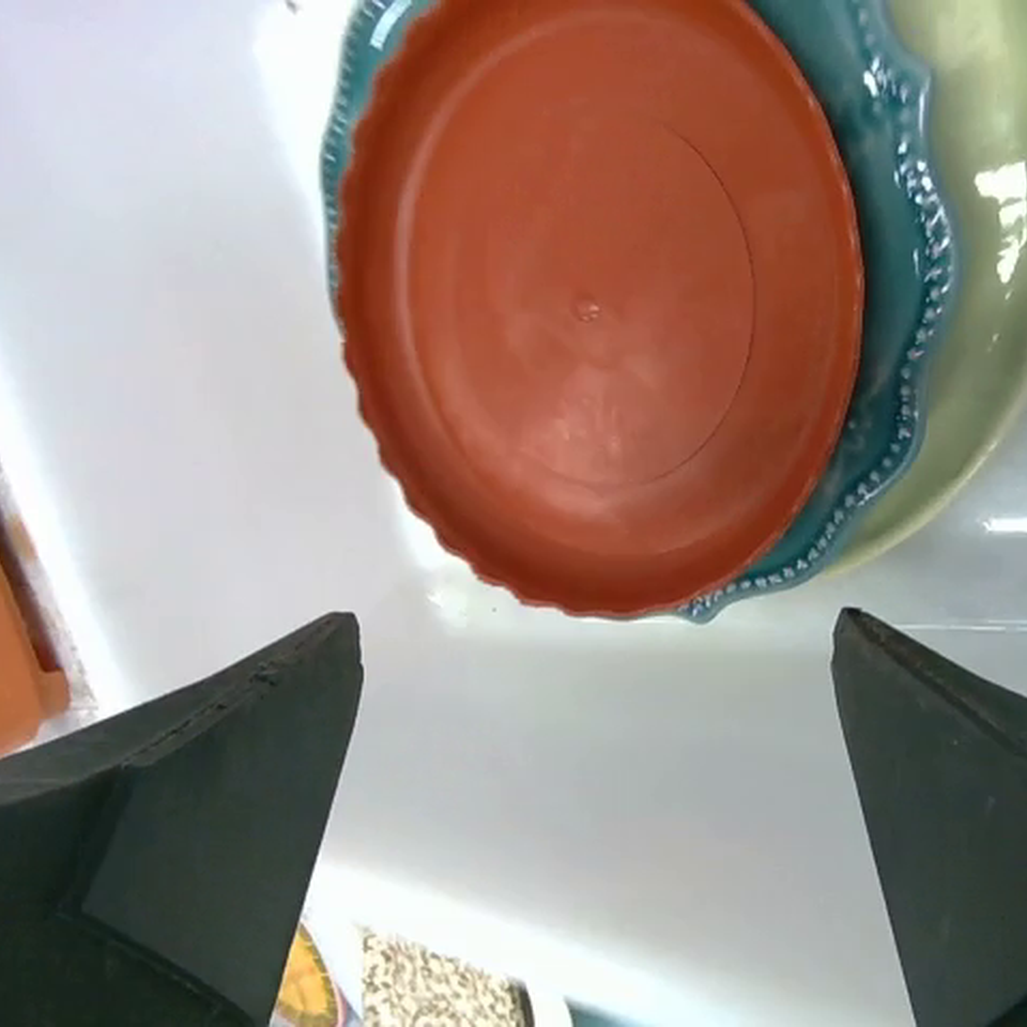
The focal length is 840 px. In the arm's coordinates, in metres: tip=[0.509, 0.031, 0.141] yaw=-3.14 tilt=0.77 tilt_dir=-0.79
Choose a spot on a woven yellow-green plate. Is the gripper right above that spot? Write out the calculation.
Woven yellow-green plate: pixel (1010, 118)
Where the gripper would land: (778, 508)
Gap right in the picture: about 0.037 m
Gap up in the picture: about 0.089 m
Picture right, in the arm's axes = (cos(yaw), sin(yaw)) = (cos(-3.14), sin(-3.14)) = (-1.000, -0.002)
Picture up, in the arm's axes = (-sin(yaw), cos(yaw)) = (0.002, -1.000)
Move = gap right * picture right + gap up * picture up = 0.037 * (-1.000, -0.002) + 0.089 * (0.002, -1.000) = (-0.037, -0.089) m
Target = tip + move = (0.509, 0.031) + (-0.037, -0.089) = (0.472, -0.058) m
Length of the move = sqrt((-0.037)^2 + (-0.089)^2) = 0.096 m
Lined up (within 0.02 m)? 0.096 >= 0.02, so no
